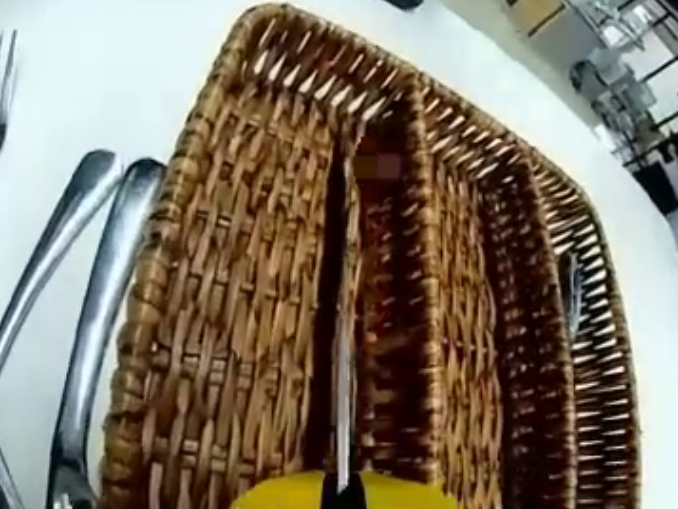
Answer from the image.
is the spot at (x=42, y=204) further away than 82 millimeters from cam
Yes.
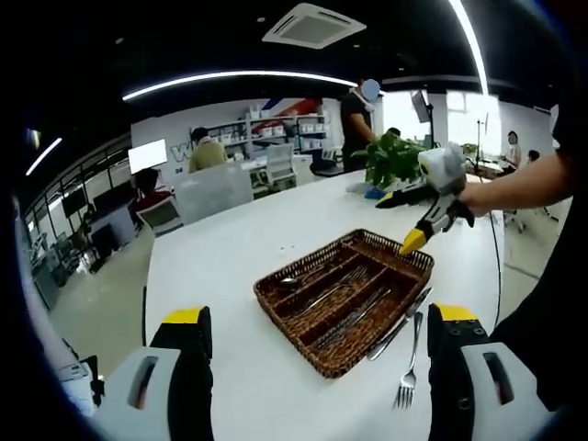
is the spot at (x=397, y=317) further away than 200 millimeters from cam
Yes.
